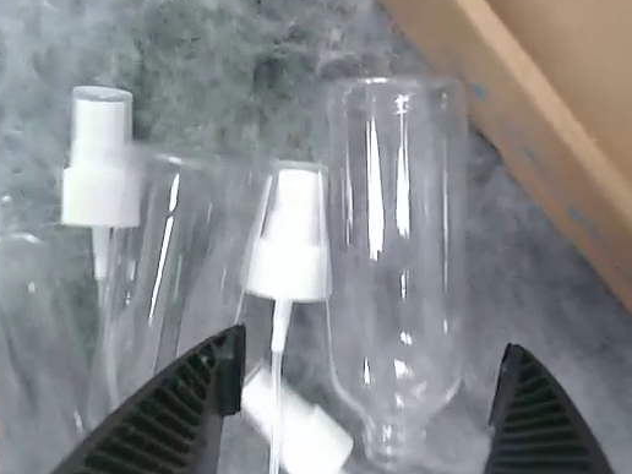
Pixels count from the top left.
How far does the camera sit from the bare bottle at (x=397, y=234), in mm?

186 millimetres

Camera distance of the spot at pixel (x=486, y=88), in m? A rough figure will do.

0.15 metres

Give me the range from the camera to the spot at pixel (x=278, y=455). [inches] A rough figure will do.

7 inches

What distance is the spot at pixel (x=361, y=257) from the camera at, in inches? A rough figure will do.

7 inches

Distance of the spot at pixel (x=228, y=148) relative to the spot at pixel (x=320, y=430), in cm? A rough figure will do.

10 centimetres

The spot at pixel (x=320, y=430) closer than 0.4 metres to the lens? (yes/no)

Yes

